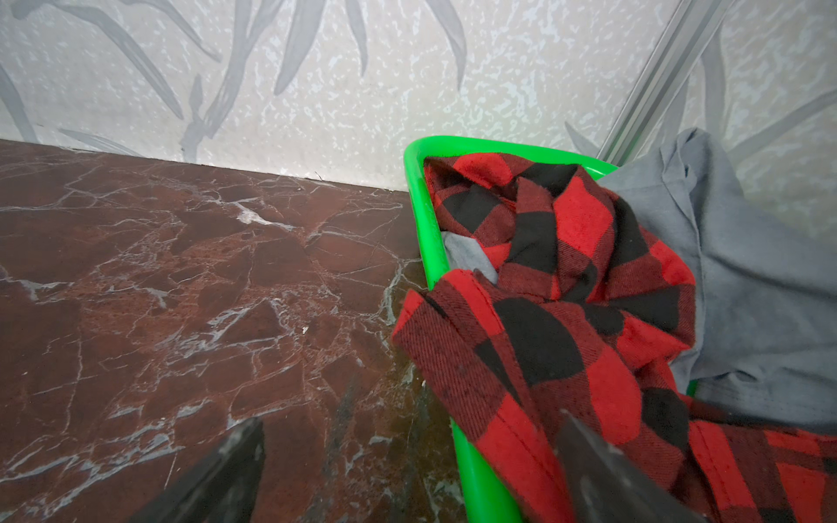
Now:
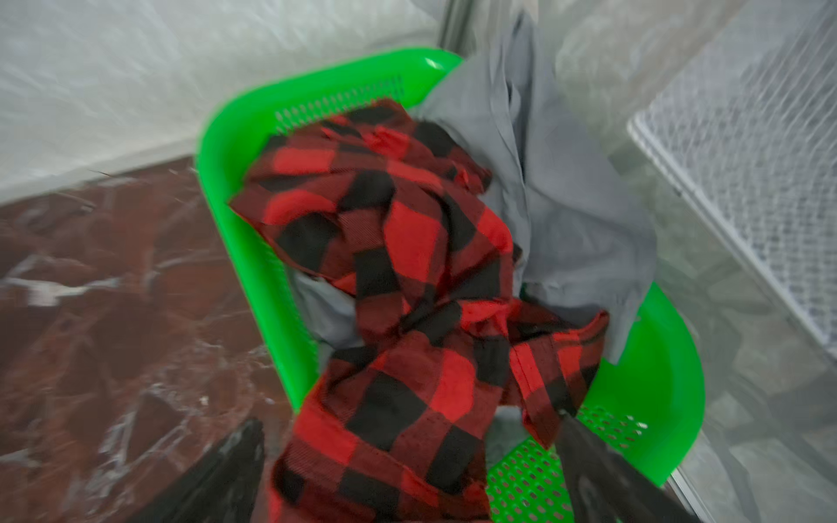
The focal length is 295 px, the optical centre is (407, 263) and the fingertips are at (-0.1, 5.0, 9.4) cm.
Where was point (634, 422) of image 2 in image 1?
out of view
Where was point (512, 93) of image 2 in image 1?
[688, 171]
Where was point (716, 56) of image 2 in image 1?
out of view
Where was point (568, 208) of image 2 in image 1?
[770, 281]
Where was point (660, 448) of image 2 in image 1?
out of view
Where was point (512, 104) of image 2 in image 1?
[689, 179]
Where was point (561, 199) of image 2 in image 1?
[758, 268]
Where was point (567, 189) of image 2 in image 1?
[766, 258]
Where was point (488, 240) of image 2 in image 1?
[661, 270]
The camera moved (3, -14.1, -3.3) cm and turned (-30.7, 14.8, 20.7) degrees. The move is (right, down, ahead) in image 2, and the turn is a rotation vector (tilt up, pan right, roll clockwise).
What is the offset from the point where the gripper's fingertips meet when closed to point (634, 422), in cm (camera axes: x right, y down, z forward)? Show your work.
Match in image 1: out of view, so can't triangulate
Depth by eye ≈ 21.3 cm
Right of the camera ≈ 16.5 cm
Down from the camera ≈ 10.8 cm
Offset = (right, down, depth) − fingertips = (16.5, 10.8, 21.3) − (-0.1, 5.0, 9.4) = (16.6, 5.8, 11.9) cm
Between the fingers? no
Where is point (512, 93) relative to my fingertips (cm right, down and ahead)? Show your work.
Match in image 1: (688, 171)
Lens distortion: small
With the camera's turn undone = (688, 171) rotated by (30.7, -14.8, -20.7) degrees = (572, -135)
Disparity in y = -135 − 93 = -228 px
Pixels from centre = -135 − 263 = -398 px
Depth = (focal length × move down − pixels from centre × move ahead) / disparity = (295 × (-14.1) − (-398) × (-3.3)) / (-228) = (-4159.5 − 1313.4) / (-228) = -5472.9 / (-228) = 24.0 cm
Right of the camera ≈ 8.5 cm
Down from the camera ≈ -13.0 cm
Offset = (right, down, depth) − fingertips = (8.5, -13.0, 24.0) − (-0.1, 5.0, 9.4) = (8.6, -18.0, 14.6) cm
Between the fingers? no
